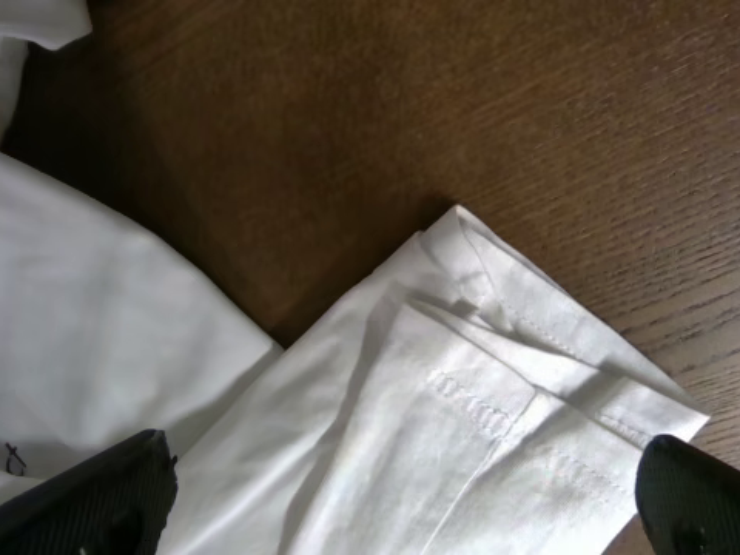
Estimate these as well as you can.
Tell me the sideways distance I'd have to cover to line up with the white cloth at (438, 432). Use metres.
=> Maybe 0.011 m right.
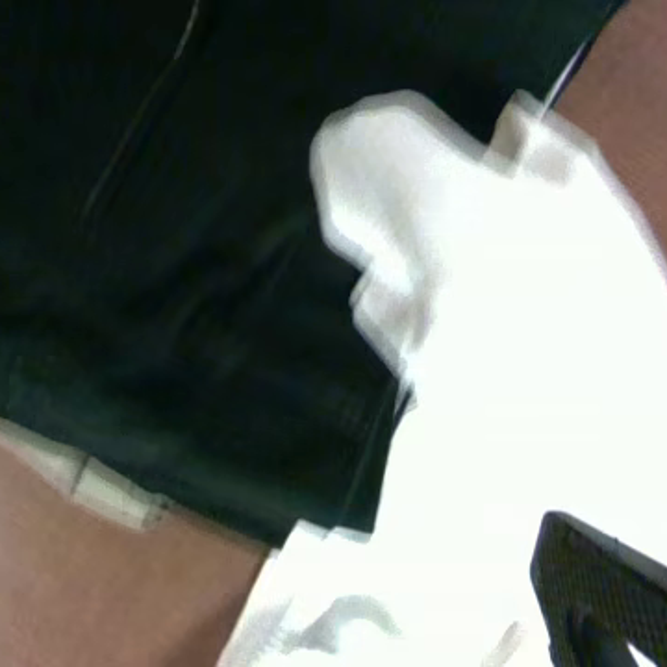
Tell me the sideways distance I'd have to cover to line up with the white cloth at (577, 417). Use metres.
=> Maybe 0.113 m right.
